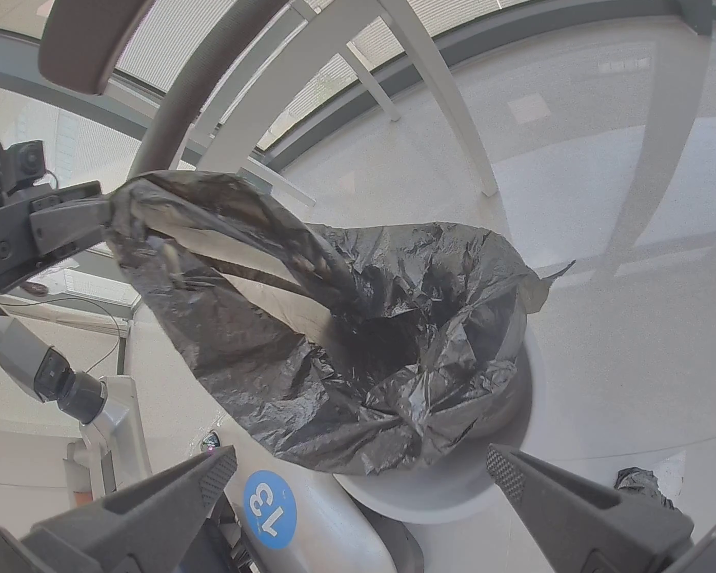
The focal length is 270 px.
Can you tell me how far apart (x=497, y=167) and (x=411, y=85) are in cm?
39.3

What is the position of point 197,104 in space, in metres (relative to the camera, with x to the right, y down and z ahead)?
(-0.131, -0.155, 0.179)

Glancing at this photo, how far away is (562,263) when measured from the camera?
0.343m

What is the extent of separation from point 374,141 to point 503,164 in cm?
36.0

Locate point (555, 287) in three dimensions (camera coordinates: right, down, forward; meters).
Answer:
(0.296, -0.006, 0.342)

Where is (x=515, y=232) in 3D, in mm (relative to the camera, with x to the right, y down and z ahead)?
(260, -94, 400)

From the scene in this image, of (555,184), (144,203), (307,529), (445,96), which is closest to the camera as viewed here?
(144,203)

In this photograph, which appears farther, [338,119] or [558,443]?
[338,119]

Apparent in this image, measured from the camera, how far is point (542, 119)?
40.3 cm

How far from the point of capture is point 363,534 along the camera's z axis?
197mm

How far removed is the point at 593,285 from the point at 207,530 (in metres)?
0.700

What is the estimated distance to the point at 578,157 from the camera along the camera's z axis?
350mm

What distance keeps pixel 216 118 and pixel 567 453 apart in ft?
2.769

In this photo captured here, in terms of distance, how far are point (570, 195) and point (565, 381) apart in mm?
290

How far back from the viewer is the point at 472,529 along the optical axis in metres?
0.301

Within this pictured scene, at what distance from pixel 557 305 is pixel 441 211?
26.8 cm

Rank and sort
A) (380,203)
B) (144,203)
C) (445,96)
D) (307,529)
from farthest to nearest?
(380,203) > (445,96) > (307,529) > (144,203)

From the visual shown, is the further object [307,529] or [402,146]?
[402,146]

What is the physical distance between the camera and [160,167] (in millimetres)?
201

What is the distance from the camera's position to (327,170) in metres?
0.756

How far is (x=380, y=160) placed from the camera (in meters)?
0.636

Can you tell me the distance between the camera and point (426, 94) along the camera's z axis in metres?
0.607

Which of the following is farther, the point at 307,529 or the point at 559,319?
the point at 559,319
